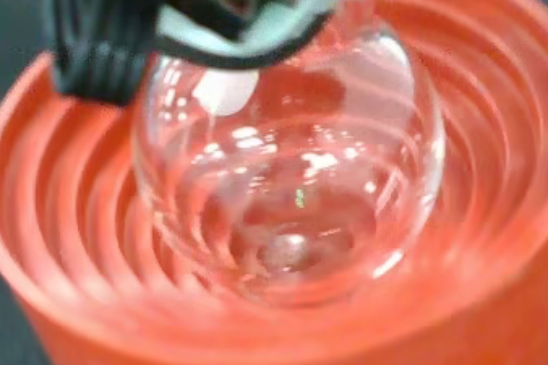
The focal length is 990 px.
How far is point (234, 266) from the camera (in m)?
0.15
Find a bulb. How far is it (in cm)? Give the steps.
Pixel: (289, 177)
Opposite edges: (150, 210), (441, 118)
Size in pixels = sqrt((441 - 150)^2 + (210 - 118)^2) = 305 px
Physical size: about 4.7 cm
Depth = focal length * physical size / size in pixels = 990 * 4.7 / 305 = 15.3 cm
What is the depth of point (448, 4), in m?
0.17
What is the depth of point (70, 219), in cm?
15.7
